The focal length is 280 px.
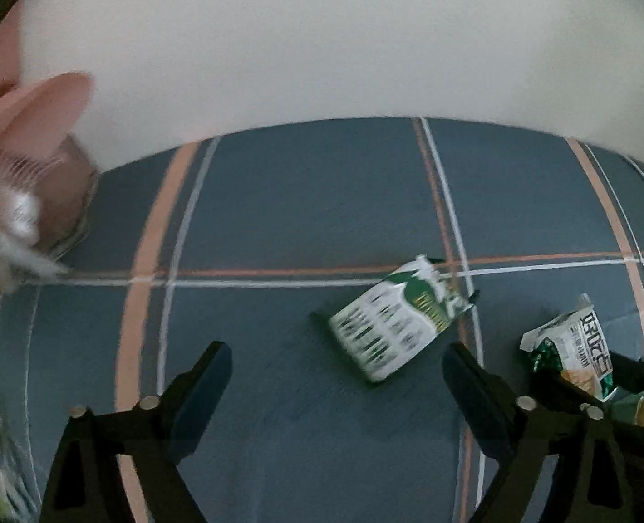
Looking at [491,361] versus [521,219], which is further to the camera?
[521,219]

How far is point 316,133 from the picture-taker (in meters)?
0.226

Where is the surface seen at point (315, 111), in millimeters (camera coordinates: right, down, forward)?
(-7, -136, 228)

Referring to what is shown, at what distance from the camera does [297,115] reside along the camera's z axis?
231 mm

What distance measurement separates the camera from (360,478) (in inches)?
4.58

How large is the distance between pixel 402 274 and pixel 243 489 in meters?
0.156

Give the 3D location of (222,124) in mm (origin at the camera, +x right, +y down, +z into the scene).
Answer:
(-97, -132, 235)

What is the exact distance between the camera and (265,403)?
14.0cm

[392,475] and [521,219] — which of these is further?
[521,219]

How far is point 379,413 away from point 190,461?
0.397 feet

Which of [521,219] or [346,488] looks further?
[521,219]

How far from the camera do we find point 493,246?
0.164 meters

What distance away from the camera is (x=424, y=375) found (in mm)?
137

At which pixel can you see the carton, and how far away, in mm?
(395, 325), 129 mm

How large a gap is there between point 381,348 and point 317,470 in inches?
3.12

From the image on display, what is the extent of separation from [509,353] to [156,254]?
0.841 ft

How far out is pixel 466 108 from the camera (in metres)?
0.213

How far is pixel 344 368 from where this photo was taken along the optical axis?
0.475ft

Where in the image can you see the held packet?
(577, 352)
